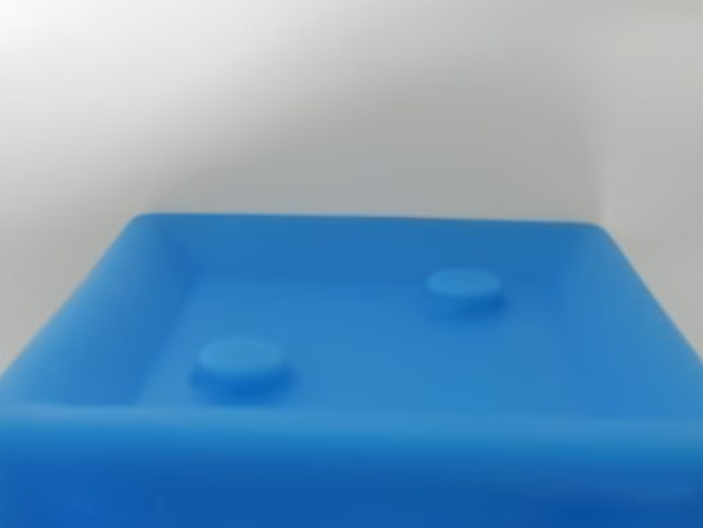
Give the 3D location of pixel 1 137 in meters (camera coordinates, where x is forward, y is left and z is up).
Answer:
(0.117, 0.039, 0.014)

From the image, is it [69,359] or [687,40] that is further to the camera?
[687,40]

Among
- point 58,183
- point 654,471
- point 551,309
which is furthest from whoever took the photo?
point 58,183

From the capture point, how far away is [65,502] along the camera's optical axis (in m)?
0.073

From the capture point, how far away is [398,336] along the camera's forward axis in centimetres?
9.2

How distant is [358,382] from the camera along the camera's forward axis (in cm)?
8.3

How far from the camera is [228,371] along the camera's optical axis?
3.20 inches

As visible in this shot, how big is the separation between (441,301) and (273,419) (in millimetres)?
30

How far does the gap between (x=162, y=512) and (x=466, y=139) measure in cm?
5.8

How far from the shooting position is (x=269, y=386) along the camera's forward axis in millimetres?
82

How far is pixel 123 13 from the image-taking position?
0.368 feet

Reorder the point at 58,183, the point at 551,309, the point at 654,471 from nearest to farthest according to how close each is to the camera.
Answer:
the point at 654,471
the point at 551,309
the point at 58,183

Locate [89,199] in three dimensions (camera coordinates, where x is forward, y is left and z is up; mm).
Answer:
(119, 29, 7)

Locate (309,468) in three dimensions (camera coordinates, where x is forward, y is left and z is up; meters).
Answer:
(0.073, 0.003, -0.014)

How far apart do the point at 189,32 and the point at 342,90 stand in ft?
0.057

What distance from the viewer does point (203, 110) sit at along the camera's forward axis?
0.378 ft

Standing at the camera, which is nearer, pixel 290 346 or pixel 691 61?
pixel 290 346

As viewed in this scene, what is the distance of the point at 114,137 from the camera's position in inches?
4.58

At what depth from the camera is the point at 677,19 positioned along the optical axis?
0.362ft

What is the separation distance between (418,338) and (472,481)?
0.81 inches

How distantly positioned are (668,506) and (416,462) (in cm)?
1.8

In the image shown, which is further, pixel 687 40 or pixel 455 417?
pixel 687 40

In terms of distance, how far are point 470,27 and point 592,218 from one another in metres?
0.026
